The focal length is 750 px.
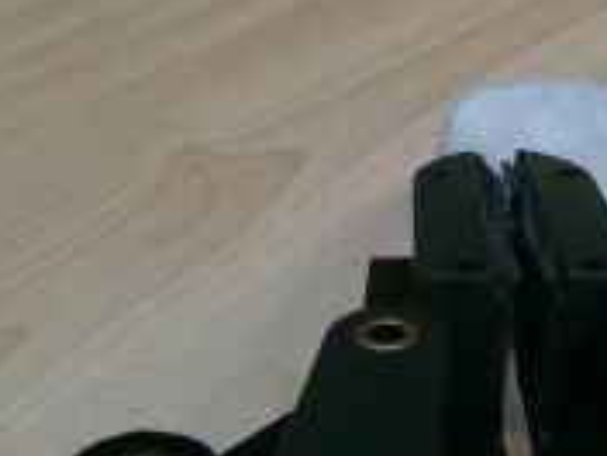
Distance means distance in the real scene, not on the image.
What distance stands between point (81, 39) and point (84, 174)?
0.04m

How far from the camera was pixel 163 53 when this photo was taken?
19.4 centimetres

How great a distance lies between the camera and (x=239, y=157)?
0.574 feet

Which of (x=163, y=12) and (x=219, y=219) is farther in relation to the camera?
(x=163, y=12)

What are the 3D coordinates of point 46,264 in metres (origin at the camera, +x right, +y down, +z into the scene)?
(-0.051, 0.008, 0.165)

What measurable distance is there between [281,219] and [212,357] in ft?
0.11

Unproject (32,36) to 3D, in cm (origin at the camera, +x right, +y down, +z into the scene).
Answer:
(-6.5, -4.7, 20.1)

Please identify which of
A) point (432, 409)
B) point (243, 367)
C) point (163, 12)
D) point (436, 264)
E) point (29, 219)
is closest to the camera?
point (432, 409)

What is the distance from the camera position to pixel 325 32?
193 mm

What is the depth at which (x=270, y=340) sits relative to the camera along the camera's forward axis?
150 millimetres

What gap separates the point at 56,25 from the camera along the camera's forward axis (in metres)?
0.20

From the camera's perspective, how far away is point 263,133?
178 mm

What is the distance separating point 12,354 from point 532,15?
144 mm

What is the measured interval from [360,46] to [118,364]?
0.310 feet

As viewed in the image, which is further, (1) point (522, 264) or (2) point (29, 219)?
(2) point (29, 219)

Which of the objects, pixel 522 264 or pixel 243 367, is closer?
pixel 522 264

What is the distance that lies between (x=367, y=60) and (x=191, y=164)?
0.163 ft

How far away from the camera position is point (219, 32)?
196 mm

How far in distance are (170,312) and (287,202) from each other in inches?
1.33

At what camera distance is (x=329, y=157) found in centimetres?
17.2

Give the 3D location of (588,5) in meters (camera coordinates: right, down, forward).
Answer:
(0.075, -0.059, 0.190)

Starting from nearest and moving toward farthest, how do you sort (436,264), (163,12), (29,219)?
(436,264), (29,219), (163,12)

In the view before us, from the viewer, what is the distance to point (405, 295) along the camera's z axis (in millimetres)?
95
